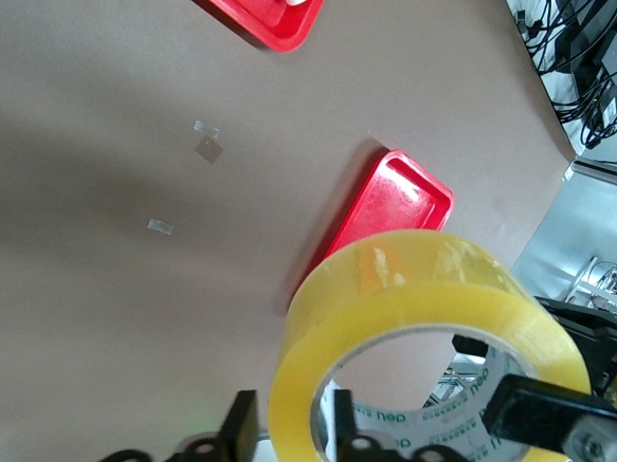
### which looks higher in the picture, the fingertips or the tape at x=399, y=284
The tape at x=399, y=284 is higher in the picture.

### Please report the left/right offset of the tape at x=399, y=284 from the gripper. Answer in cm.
Estimate: 3.7 centimeters right.

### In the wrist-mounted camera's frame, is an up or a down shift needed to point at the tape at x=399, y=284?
The answer is up.

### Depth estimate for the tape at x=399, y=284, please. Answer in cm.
Roughly 14.3 centimeters from the viewpoint.

